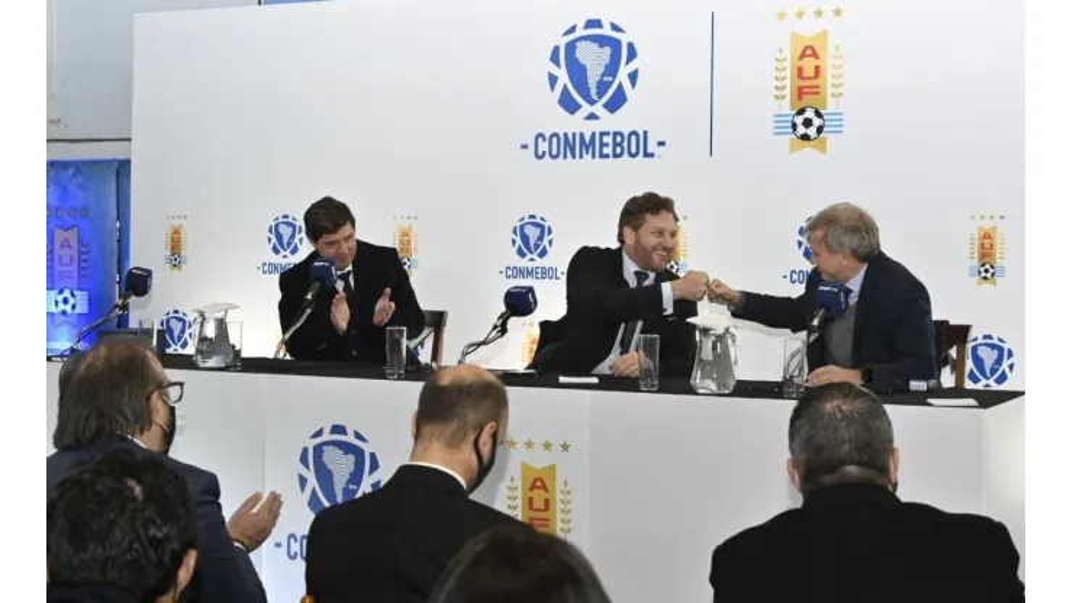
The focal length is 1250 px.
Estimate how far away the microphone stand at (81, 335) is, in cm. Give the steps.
Opposite edges: (58, 357), (128, 301)
Real span parallel to the image plane ≈ 30.8 cm
Span in the image = √((128 − 58)² + (357 − 301)²) = 90 px
Distance = focal length × real span / span in the image = 1250 × 30.8 / 90 = 427.8 cm
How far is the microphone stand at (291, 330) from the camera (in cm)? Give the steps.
Opposite edges: (312, 303), (276, 358)
Real span parallel to the image plane ≈ 21.3 cm
Span in the image = √((312 − 276)² + (358 − 303)²) = 66 px
Distance = focal length × real span / span in the image = 1250 × 21.3 / 66 = 403.4 cm
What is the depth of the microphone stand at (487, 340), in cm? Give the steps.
Opposite edges: (458, 364), (511, 316)
Real span parallel to the image plane ≈ 21.4 cm
Span in the image = √((511 − 458)² + (364 − 316)²) = 72 px
Distance = focal length × real span / span in the image = 1250 × 21.4 / 72 = 371.5 cm
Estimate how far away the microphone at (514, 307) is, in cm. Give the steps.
Opposite edges: (457, 361), (536, 297)
Real span parallel to the image plane ≈ 30.5 cm
Span in the image = √((536 − 457)² + (361 − 297)²) = 102 px
Distance = focal length × real span / span in the image = 1250 × 30.5 / 102 = 373.8 cm
